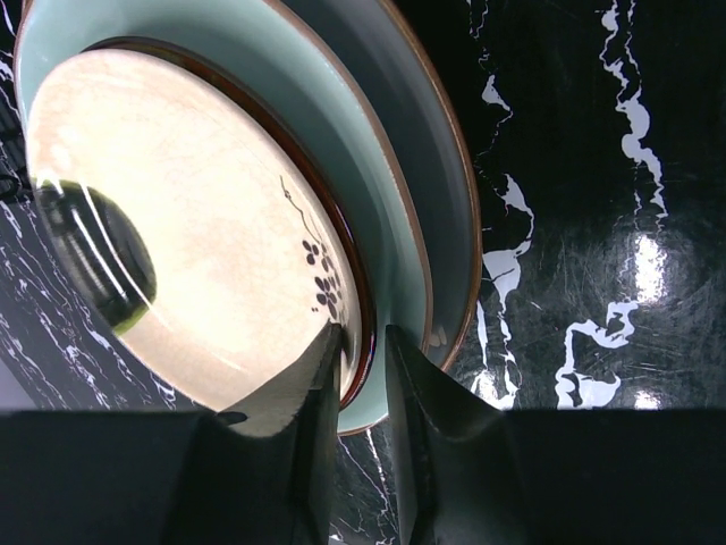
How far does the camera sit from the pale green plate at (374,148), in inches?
4 in
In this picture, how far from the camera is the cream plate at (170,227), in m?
0.18 m
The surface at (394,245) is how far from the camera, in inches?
5 in
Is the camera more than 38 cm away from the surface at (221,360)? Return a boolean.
False
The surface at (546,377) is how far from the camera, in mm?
181 mm
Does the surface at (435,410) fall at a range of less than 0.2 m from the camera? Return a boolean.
True
